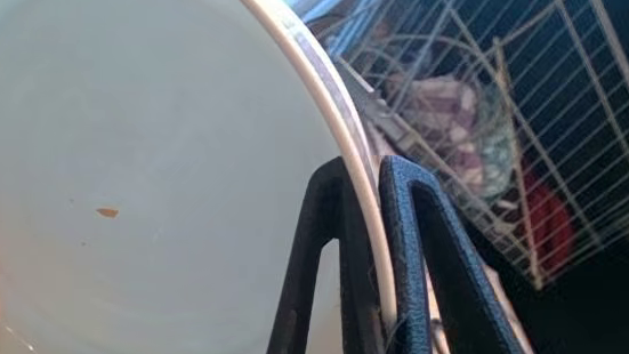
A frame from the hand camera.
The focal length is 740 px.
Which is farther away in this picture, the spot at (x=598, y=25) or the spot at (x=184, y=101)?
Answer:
the spot at (x=598, y=25)
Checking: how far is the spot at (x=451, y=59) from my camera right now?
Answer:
889 mm
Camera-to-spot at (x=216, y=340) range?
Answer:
173 mm
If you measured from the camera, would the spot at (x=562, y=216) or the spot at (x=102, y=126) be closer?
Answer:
the spot at (x=102, y=126)
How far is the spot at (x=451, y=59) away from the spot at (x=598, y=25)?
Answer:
170 mm
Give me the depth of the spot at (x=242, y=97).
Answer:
144 mm
